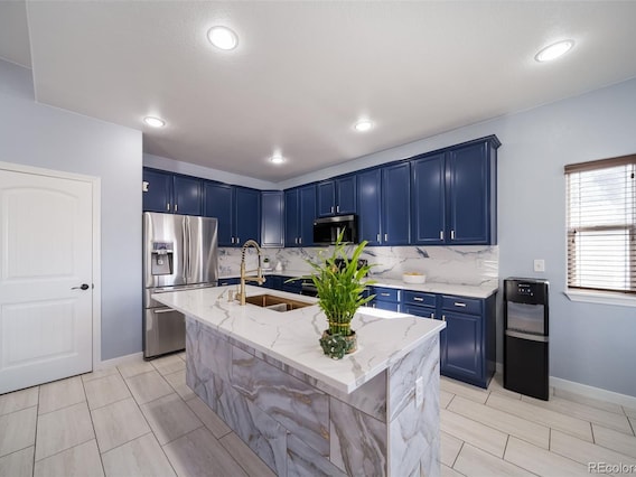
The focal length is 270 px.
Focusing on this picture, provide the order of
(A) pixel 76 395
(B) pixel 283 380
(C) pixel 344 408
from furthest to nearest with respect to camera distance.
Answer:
(A) pixel 76 395 → (B) pixel 283 380 → (C) pixel 344 408

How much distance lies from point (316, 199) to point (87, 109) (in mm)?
3044

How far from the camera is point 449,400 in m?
2.42

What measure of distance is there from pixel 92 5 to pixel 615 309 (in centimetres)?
433

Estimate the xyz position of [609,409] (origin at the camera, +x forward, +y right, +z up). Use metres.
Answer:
(2.30, 2.34, -1.38)

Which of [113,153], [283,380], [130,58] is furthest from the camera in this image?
[113,153]

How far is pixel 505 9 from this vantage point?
1.58 m

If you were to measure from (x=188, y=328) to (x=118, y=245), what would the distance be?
1.38m

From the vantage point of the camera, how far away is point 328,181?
4.28 m

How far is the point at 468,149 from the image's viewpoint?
2910 mm

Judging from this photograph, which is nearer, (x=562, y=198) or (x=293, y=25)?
(x=293, y=25)

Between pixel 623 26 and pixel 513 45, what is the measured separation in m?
0.60

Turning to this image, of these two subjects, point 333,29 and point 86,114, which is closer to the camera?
point 333,29

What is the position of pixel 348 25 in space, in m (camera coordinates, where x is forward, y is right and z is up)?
(1.61, 0.18, 1.28)

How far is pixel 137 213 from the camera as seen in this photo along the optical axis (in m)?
2.99

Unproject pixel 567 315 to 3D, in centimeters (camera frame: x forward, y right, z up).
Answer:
(261, 229, -71)

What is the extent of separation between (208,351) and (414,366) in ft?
5.18

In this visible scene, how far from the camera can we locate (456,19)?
1.63 meters

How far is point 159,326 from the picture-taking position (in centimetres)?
311

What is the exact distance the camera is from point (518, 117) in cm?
287

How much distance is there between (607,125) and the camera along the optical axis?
2466mm

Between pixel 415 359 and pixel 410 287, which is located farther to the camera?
pixel 410 287

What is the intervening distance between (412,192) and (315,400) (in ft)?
8.87
